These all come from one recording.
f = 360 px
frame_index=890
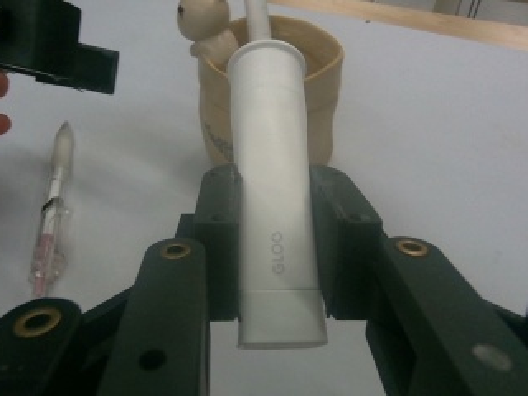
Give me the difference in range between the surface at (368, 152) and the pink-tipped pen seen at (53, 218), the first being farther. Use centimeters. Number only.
3.8

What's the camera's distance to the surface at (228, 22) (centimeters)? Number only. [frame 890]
17.9

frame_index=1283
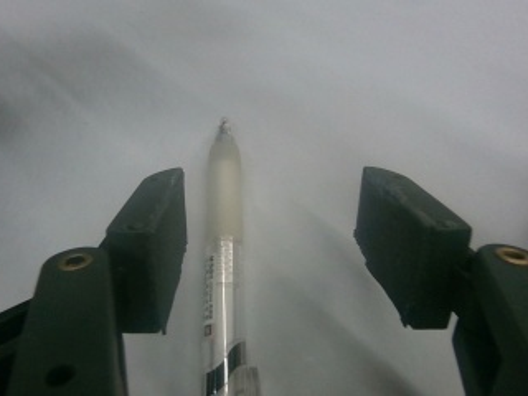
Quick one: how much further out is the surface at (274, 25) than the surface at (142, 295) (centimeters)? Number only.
11.3

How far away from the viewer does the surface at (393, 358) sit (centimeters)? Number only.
9.9

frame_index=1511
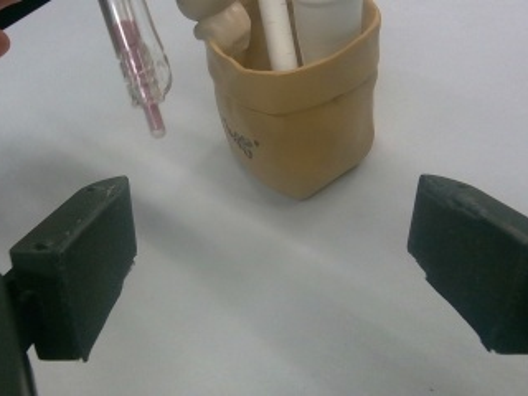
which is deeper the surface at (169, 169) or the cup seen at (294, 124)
surface at (169, 169)

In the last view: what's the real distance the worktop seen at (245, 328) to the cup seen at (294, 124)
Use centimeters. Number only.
8.8

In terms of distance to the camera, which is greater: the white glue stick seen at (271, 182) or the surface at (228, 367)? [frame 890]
surface at (228, 367)

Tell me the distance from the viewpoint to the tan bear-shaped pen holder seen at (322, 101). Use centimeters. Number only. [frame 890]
17.6

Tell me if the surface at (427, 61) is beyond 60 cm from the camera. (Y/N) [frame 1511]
N

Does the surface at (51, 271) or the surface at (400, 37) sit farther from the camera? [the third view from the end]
surface at (400, 37)

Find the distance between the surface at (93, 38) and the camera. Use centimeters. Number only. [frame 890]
37.3

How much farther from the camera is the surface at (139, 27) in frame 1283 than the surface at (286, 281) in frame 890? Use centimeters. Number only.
10.6

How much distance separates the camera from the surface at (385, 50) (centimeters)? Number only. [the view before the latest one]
17.2

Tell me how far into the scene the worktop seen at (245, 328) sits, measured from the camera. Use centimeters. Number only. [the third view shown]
15.2

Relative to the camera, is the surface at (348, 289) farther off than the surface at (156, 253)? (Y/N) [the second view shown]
Y

